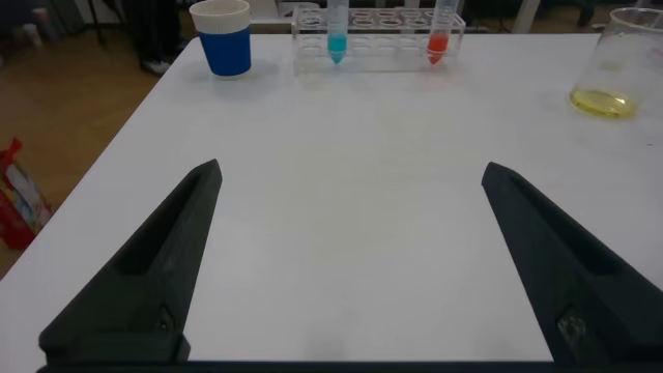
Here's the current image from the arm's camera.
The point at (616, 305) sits 0.072 meters from the camera.
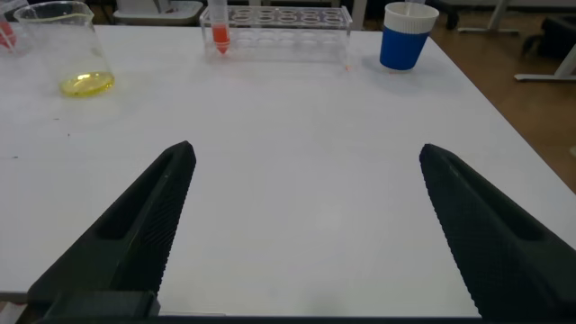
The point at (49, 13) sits 0.386 meters from the camera.
